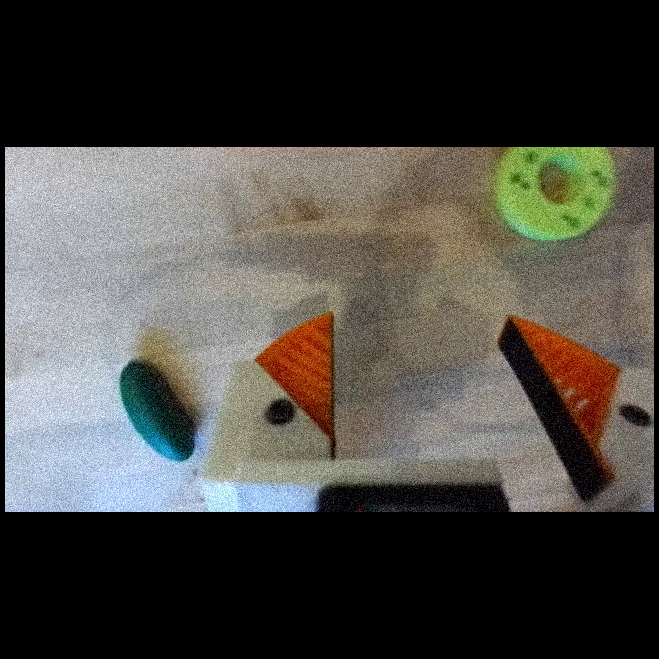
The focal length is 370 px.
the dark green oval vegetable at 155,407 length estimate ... 0.09 metres.
